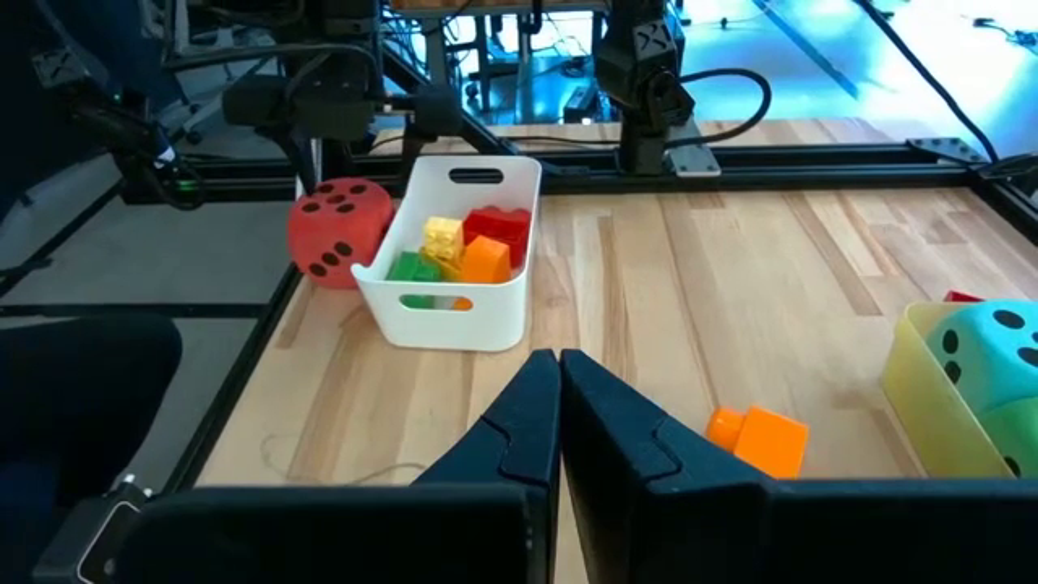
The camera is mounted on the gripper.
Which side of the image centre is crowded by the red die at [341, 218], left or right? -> Left
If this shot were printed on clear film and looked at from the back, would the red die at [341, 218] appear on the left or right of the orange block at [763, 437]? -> Right
